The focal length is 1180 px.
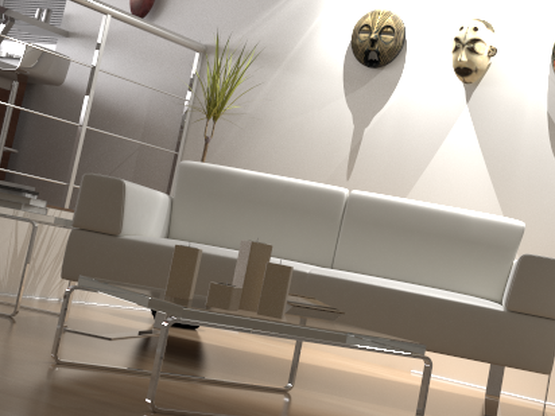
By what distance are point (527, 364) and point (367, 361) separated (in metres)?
1.78

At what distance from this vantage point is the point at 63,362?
340 cm

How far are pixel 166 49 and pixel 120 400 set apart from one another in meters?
4.12

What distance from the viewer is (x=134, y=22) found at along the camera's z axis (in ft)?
20.1

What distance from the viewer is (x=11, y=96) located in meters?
6.66

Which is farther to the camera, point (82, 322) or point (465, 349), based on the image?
point (82, 322)

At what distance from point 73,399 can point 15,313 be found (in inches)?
72.9

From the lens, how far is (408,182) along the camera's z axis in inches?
226

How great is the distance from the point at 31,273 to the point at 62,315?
8.14ft

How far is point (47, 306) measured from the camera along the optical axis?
547cm

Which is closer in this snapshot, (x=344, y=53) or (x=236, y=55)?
(x=344, y=53)

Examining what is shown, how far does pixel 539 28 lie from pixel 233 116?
1793mm

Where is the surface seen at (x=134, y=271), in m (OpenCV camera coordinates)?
(-0.51, 0.22, 4.27)

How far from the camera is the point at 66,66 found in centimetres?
672

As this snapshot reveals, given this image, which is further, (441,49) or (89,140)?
(89,140)

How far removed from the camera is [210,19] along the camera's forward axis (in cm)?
662

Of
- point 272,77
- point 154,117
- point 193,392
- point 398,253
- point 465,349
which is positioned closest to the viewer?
point 193,392

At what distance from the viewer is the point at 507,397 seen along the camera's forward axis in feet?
16.9

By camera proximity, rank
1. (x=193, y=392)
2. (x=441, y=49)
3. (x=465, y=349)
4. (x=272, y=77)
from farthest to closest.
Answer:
1. (x=272, y=77)
2. (x=441, y=49)
3. (x=465, y=349)
4. (x=193, y=392)

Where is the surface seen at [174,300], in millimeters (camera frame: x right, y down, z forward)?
(-254, 228, 2987)

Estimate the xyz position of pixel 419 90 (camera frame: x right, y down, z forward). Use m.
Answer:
(0.70, -0.58, 5.78)

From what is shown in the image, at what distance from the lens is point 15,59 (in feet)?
24.6

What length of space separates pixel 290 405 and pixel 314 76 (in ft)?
9.91
